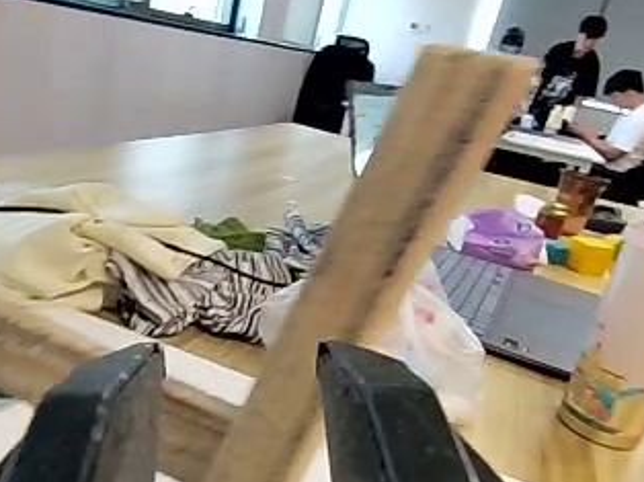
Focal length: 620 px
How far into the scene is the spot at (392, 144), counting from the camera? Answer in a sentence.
That's 12.0 cm.
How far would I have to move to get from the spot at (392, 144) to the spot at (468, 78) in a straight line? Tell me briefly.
Around 1.6 cm.
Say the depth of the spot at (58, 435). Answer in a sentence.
It's 6.2 cm away.
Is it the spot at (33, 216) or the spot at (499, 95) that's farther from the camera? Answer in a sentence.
The spot at (33, 216) is the farther one.
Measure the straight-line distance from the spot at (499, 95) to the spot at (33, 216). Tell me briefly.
approx 49.6 cm
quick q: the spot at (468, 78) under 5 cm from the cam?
no
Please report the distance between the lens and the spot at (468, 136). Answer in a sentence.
It's roughly 11.7 cm from the lens.
